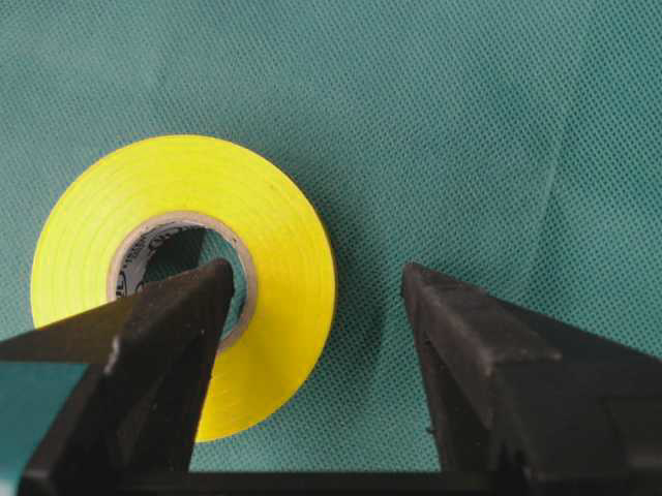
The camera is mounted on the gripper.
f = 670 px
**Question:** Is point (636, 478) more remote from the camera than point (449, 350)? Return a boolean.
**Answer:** False

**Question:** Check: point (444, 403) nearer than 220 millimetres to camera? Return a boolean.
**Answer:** True

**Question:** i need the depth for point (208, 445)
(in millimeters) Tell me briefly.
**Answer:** 175 millimetres.

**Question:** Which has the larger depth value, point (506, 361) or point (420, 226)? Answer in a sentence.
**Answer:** I'd go with point (420, 226).

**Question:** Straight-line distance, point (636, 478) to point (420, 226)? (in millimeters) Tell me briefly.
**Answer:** Roughly 101 millimetres.

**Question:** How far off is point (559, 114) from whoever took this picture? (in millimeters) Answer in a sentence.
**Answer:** That's 172 millimetres.

